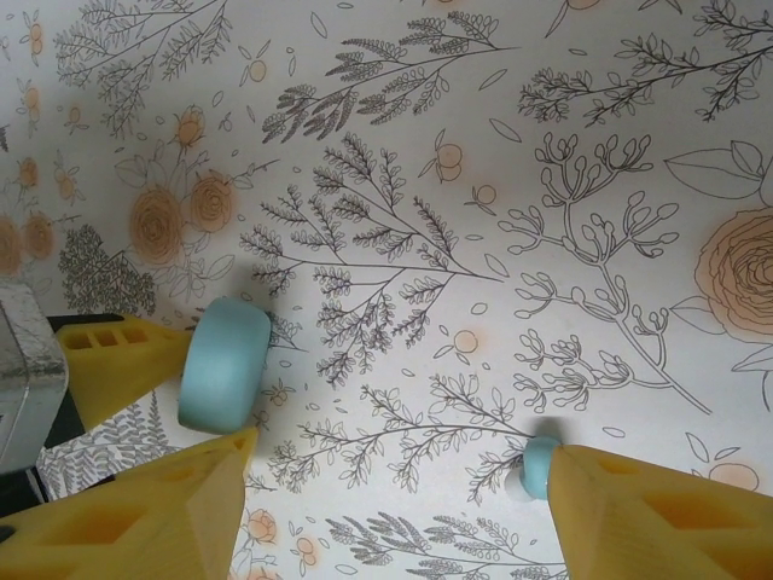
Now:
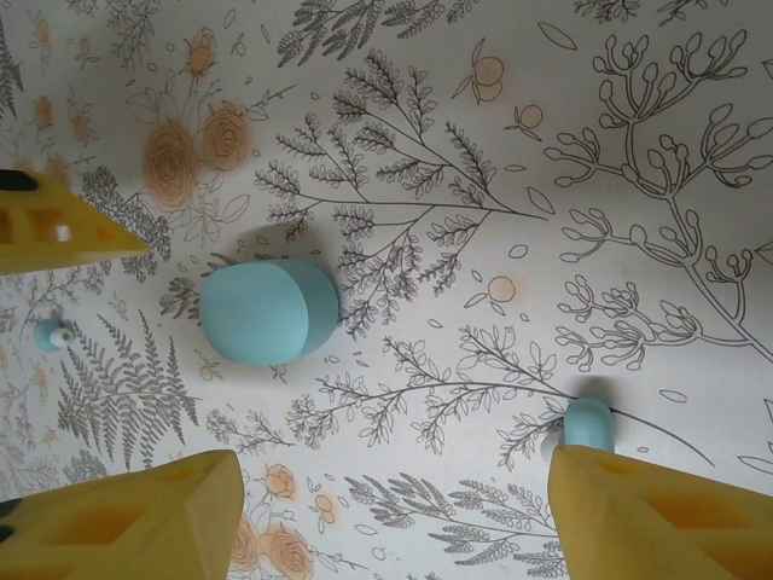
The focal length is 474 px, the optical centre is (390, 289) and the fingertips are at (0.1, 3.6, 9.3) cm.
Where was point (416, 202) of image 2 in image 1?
[388, 265]
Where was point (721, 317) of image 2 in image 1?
[648, 364]
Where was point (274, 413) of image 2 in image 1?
[257, 460]
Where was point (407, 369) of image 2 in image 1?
[383, 414]
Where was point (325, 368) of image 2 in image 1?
[306, 415]
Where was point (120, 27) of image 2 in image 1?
[111, 99]
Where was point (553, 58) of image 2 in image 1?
[502, 148]
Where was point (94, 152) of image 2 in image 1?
[80, 212]
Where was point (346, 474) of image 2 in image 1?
[326, 515]
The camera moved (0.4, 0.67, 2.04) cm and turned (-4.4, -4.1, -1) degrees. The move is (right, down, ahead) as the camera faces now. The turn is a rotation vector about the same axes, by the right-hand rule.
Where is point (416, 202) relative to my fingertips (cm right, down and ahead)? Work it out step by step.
Same point in image 1: (388, 265)
Lens distortion: small
Corrected for the turn = (388, 265) rotated by (4.4, 4.1, 1) degrees = (423, 228)
Disparity in y = 228 - 202 = 26 px
Pixels from centre = 228 - 289 = -61 px
Depth = (focal length * move down - pixels from centre * move ahead) / disparity = (474 * 0.67 - (-61) * 2.04) / 26 = (317.58 - (-124.44)) / 26 = 442.02 / 26 = 17.0 cm
Right of the camera = (x - centre x) * depth / focal length = (416 - 390) * 17.0 / 474 = 0.9 cm
Down from the camera = (y - centre y) * depth / focal length = (202 - 289) * 17.0 / 474 = -3.1 cm
From the fingertips = (right, down, depth) - fingertips = (0.9, -3.1, 17.0) - (0.1, 3.6, 9.3) = (0.8, -6.7, 7.7) cm
Would the fingertips close on that exact spot? no
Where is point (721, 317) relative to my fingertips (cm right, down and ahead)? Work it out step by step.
Same point in image 1: (648, 364)
Lens distortion: small
Corrected for the turn = (648, 364) rotated by (4.4, 4.1, 1) degrees = (690, 334)
Disparity in x = 690 - 721 = -31 px
Pixels from centre = 690 - 390 = 300 px
Depth = (focal length * move right - pixels from centre * move ahead) / disparity = (474 * 0.4 - 300 * 2.04) / (-31) = (189.6 - 612) / (-31) = -422.4 / (-31) = 13.6 cm
Right of the camera ≈ 9.7 cm
Down from the camera ≈ 0.8 cm
From the fingertips = (right, down, depth) - fingertips = (9.7, 0.8, 13.6) - (0.1, 3.6, 9.3) = (9.6, -2.8, 4.3) cm
Would the fingertips close on that exact spot? no
